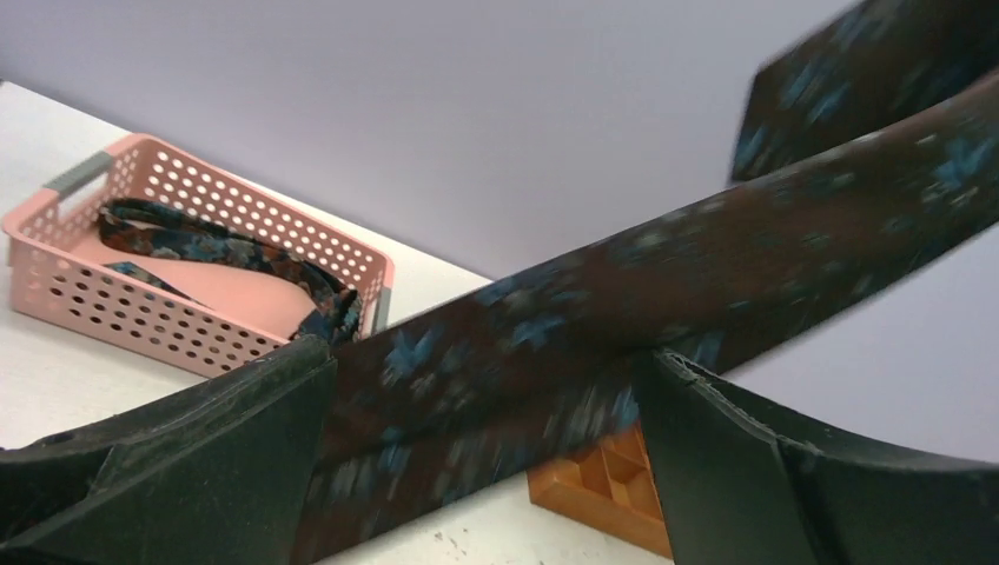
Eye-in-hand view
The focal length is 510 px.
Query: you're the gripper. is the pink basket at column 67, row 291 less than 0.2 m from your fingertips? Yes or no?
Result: no
